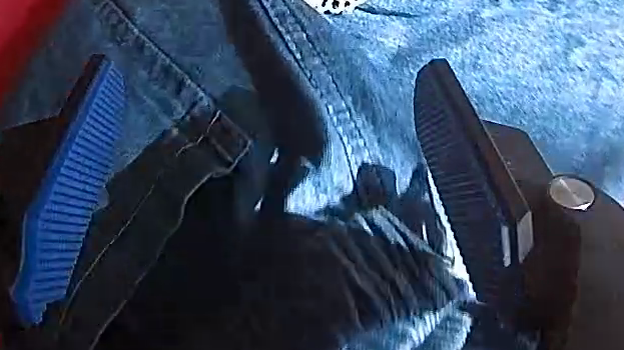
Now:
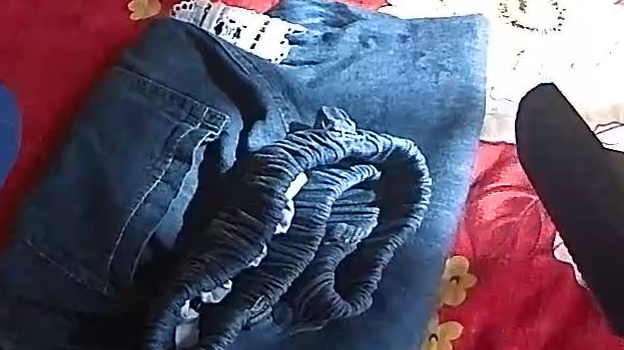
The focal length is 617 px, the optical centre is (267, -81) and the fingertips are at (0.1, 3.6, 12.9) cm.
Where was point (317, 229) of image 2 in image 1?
out of view
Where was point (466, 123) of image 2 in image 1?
out of view
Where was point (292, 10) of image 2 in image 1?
out of view
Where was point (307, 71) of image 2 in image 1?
[396, 31]
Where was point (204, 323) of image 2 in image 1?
out of view
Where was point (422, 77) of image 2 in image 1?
[574, 84]
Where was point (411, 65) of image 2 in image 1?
[561, 58]
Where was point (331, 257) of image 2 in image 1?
out of view
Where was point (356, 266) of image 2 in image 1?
out of view
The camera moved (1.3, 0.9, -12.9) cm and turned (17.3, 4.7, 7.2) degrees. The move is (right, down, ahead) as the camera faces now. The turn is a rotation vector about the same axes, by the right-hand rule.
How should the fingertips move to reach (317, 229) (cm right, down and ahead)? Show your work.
Match in image 1: out of view, so can't triangulate
Estimated depth ≈ 20.1 cm
Right of the camera ≈ 1.8 cm
Down from the camera ≈ 11.2 cm
Offset = (right, down, depth) − fingertips = (1.8, 11.2, 20.1) − (0.1, 3.6, 12.9) = (1.7, 7.6, 7.2) cm
Between the fingers? no
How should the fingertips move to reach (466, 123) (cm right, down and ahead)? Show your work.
Match in image 1: out of view, so can't triangulate
Estimated depth ≈ 25.8 cm
Right of the camera ≈ 9.0 cm
Down from the camera ≈ 9.3 cm
Offset = (right, down, depth) − fingertips = (9.0, 9.3, 25.8) − (0.1, 3.6, 12.9) = (8.9, 5.7, 12.9) cm
Between the fingers? no
